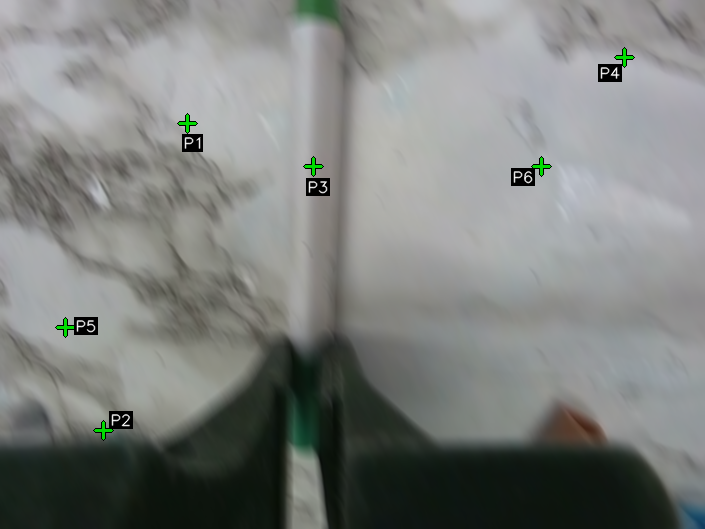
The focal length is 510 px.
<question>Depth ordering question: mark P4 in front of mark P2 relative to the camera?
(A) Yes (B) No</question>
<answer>A</answer>
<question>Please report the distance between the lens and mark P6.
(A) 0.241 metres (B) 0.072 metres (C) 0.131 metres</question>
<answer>C</answer>
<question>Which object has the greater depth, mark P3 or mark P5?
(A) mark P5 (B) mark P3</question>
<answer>A</answer>
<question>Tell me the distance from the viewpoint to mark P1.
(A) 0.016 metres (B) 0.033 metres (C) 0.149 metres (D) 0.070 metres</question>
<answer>C</answer>
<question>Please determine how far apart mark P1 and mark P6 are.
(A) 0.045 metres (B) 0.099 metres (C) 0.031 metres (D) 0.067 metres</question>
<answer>B</answer>
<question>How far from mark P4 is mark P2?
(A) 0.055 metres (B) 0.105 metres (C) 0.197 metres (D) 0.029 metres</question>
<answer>C</answer>
